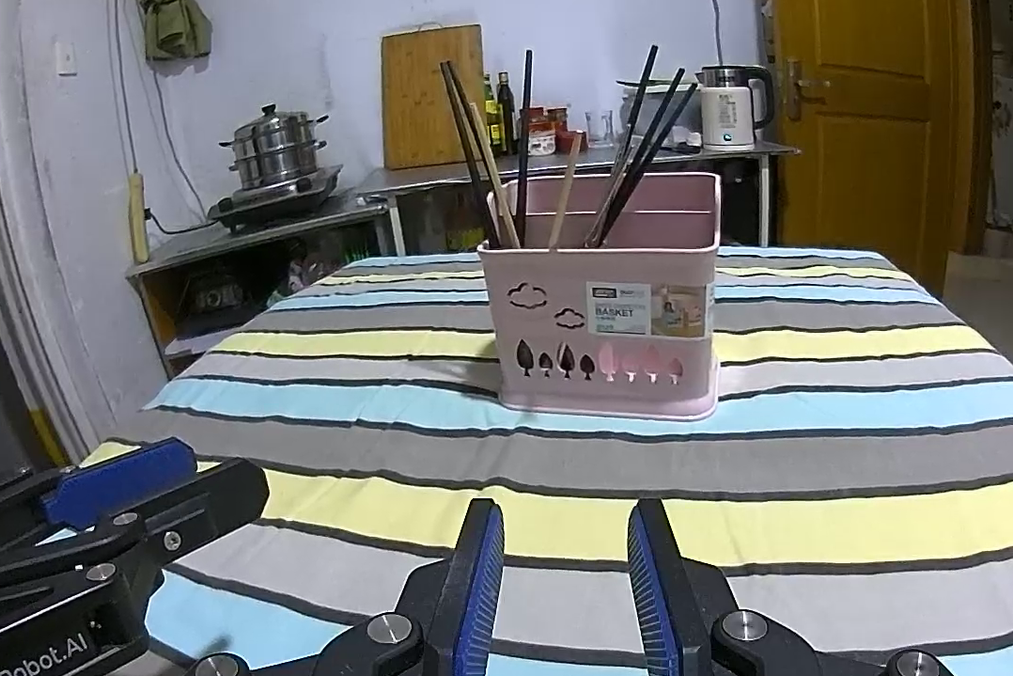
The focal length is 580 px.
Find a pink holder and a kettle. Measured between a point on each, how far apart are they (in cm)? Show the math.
Pink holder: pixel (609, 329), depth ≈ 34.7 cm
Kettle: pixel (729, 125), depth ≈ 138.7 cm
Gap in the image plane ≈ 75.2 cm
Depth gap = 138.7 - 34.7 = 104.0 cm
Straight-line distance = sqrt(gap in the image plane^2 + depth gap^2) = sqrt(75.2^2 + 104.0^2) = 128.3 cm
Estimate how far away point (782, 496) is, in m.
0.281
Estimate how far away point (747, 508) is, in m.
0.277
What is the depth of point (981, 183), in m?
2.578
